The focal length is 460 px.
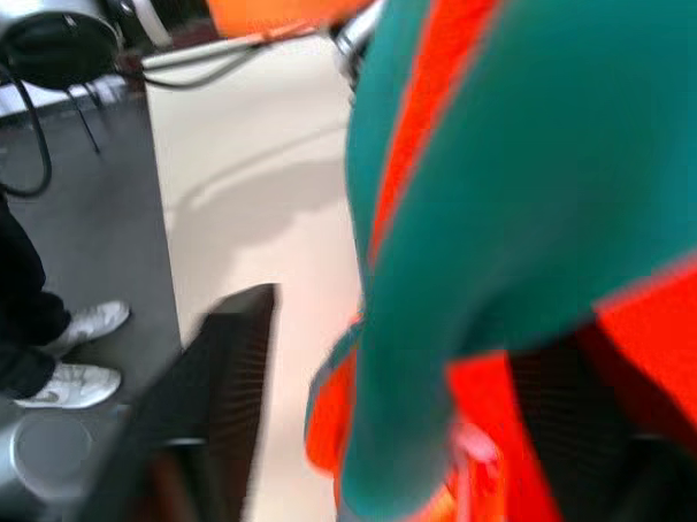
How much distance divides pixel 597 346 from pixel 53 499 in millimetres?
384

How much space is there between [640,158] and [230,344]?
0.065 m

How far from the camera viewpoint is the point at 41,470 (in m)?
0.321

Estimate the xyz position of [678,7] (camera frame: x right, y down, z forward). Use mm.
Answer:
(36, -28, 49)

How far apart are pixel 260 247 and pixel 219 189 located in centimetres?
8.4

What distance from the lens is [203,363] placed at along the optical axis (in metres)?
0.068

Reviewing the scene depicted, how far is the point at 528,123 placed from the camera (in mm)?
60

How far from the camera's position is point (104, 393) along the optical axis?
104.1cm

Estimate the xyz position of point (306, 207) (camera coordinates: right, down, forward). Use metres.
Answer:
(-0.034, -0.043, 0.366)

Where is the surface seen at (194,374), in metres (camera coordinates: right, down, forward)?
(-0.022, 0.017, 0.066)

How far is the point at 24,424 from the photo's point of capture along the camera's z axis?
0.326m

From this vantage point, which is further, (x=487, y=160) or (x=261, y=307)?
(x=261, y=307)

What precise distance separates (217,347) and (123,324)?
1.235 meters

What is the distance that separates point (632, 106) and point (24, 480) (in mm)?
401

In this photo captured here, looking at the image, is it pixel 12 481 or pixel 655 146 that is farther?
pixel 12 481

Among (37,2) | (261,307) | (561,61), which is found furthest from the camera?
(37,2)

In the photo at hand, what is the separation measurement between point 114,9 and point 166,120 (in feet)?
0.625

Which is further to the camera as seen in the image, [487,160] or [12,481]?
[12,481]

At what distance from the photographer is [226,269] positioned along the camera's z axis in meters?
0.332

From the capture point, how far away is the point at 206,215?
37.3 centimetres

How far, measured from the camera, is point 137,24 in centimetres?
28.9

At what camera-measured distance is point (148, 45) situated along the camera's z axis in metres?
0.309

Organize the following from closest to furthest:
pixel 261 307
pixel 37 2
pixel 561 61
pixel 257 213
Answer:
pixel 561 61 < pixel 261 307 < pixel 37 2 < pixel 257 213
